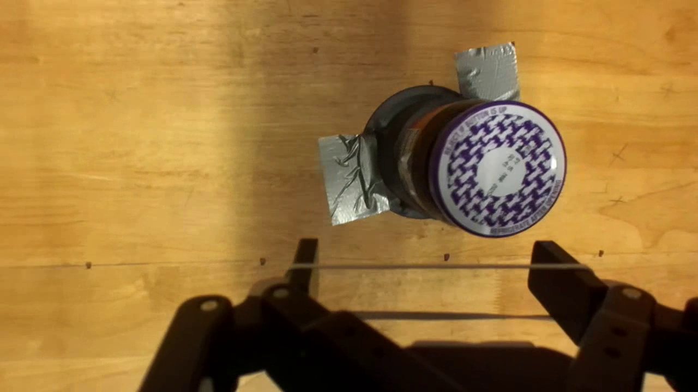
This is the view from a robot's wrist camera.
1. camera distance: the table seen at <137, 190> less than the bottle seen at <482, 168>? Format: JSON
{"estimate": false}
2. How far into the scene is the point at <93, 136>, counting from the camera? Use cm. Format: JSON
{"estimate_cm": 29.7}
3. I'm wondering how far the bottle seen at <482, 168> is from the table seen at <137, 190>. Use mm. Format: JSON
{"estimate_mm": 255}
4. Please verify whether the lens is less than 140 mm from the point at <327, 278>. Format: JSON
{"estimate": false}
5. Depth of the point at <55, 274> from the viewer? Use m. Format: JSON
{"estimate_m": 0.313}
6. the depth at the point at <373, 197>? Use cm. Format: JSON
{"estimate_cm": 32.2}
